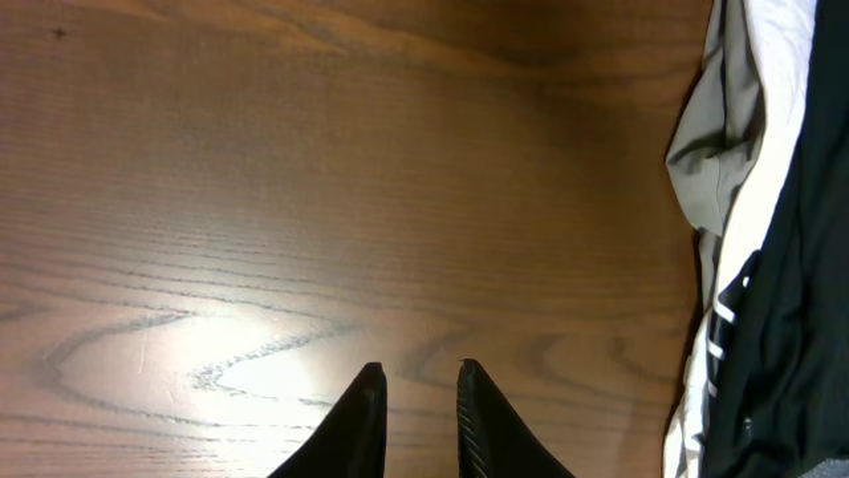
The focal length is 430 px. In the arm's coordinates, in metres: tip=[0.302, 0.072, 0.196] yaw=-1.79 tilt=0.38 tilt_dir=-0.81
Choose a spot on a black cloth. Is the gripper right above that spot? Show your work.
Black cloth: at (779, 409)
Spot straight below the gripper: (355, 254)
Offset right in the image ≈ 0.321 m
Offset up in the image ≈ -0.125 m
Image right, in the arm's axes = (cos(yaw), sin(yaw)) = (cos(-1.79), sin(-1.79)) = (-0.217, -0.976)
Image up, in the arm's axes = (-sin(yaw), cos(yaw)) = (0.976, -0.217)
Move = offset right * image right + offset up * image up = 0.321 * (-0.217, -0.976) + (-0.125) * (0.976, -0.217) = (-0.192, -0.286) m
New position = tip + move = (0.302, 0.072) + (-0.192, -0.286) = (0.110, -0.214) m
Length of the move = sqrt((-0.192)^2 + (-0.286)^2) = 0.344 m
Lined up (within 0.02 m)? 0.344 >= 0.02, so no
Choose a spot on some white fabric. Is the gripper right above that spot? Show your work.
White fabric: at (774, 35)
Spot straight below the gripper: (355, 254)
Offset right in the image ≈ 0.280 m
Offset up in the image ≈ 0.150 m
Image right, in the arm's axes = (cos(yaw), sin(yaw)) = (cos(-1.79), sin(-1.79)) = (-0.217, -0.976)
Image up, in the arm's axes = (-sin(yaw), cos(yaw)) = (0.976, -0.217)
Move = offset right * image right + offset up * image up = 0.280 * (-0.217, -0.976) + 0.150 * (0.976, -0.217) = (0.086, -0.306) m
New position = tip + move = (0.302, 0.072) + (0.086, -0.306) = (0.388, -0.234) m
Length of the move = sqrt(0.086^2 + (-0.306)^2) = 0.318 m
Lined up (within 0.02 m)? 0.318 >= 0.02, so no
